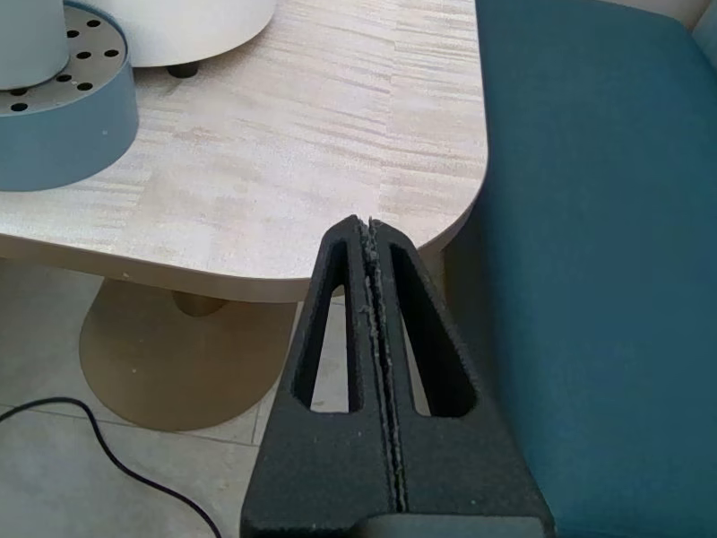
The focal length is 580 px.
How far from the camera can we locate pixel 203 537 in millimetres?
819

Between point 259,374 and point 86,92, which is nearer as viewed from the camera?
point 86,92

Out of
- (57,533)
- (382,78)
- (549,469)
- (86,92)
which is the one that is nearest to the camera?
(86,92)

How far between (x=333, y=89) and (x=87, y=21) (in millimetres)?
154

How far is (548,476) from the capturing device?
54.9 centimetres

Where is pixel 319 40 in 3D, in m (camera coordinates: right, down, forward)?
(-0.029, -0.167, 0.420)

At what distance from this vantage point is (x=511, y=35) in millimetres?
1044

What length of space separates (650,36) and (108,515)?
47.20 inches

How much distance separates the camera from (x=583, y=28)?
106.2cm

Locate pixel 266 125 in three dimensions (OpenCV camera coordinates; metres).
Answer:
(-0.056, -0.087, 0.348)

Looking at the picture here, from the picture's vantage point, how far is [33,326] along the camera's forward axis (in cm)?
98.7

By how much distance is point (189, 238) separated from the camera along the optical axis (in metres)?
0.291

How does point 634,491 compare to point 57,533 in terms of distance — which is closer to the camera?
point 634,491

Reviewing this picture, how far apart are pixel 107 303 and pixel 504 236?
73.7cm

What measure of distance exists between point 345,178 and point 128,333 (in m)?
0.817

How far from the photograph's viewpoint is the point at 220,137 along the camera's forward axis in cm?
33.6

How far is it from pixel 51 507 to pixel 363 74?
31.06 inches

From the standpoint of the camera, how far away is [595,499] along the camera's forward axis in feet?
1.791

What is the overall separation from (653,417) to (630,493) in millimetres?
82

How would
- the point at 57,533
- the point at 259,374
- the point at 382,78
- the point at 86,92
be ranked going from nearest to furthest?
1. the point at 86,92
2. the point at 382,78
3. the point at 57,533
4. the point at 259,374

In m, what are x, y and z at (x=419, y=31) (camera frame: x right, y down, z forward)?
(0.045, -0.179, 0.438)

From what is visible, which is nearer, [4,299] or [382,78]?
[382,78]

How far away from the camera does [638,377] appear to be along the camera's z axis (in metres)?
0.613
